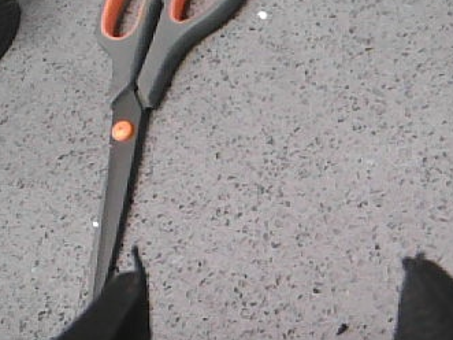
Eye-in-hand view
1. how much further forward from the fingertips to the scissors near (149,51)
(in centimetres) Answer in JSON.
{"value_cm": 22.6}
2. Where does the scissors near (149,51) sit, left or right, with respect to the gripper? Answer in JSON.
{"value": "left"}
